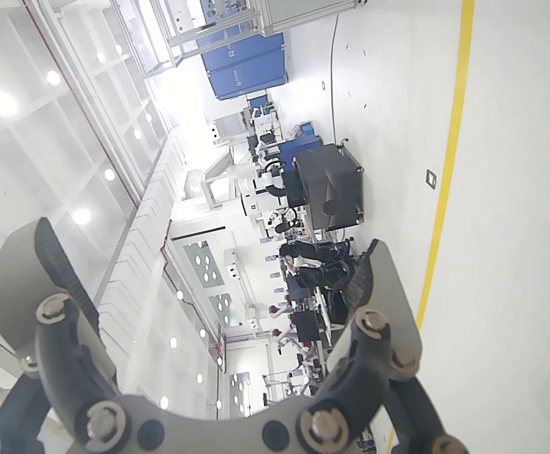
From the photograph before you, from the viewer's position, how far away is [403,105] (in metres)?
2.08

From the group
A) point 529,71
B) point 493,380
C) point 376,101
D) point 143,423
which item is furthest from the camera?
point 376,101

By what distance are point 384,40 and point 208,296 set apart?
6713 mm

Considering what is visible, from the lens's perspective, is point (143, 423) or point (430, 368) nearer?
point (143, 423)

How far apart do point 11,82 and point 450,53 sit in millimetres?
5597

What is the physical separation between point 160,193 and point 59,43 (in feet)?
11.56

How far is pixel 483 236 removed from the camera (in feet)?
5.27

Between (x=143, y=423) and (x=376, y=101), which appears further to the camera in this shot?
(x=376, y=101)

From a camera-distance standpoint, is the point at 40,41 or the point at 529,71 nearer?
the point at 529,71

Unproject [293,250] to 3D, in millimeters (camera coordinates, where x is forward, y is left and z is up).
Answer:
(3849, -222, -296)

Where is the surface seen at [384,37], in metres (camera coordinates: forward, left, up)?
(2.091, -0.745, 1.288)

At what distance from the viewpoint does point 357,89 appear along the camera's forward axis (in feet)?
9.20

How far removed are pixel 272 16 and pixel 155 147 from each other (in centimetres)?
587.3

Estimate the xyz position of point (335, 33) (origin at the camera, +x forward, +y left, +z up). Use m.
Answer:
(2.980, -0.604, 1.910)

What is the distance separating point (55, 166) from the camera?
4.36 meters

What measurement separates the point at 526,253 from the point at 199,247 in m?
6.08

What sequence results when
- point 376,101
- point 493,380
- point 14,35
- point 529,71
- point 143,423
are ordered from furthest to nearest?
point 14,35 → point 376,101 → point 493,380 → point 529,71 → point 143,423

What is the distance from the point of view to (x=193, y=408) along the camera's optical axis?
6365 mm

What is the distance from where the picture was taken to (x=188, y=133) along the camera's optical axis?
24.795 feet

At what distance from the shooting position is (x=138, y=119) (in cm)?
673.8

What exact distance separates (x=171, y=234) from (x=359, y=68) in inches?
208.09

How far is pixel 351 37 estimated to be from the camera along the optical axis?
2.64m

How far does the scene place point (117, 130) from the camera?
236.72 inches
